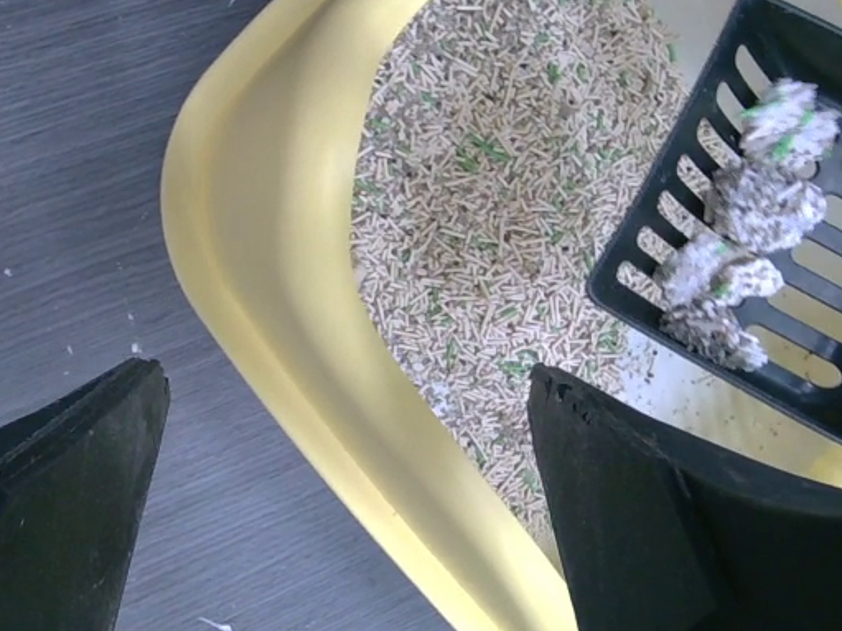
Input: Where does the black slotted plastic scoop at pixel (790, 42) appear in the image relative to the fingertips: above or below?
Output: In the image, the black slotted plastic scoop at pixel (790, 42) is above the fingertips.
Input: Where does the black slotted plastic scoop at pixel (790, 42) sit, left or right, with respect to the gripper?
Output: Hmm, right.
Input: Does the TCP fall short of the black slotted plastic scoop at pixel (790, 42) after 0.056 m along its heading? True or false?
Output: True.
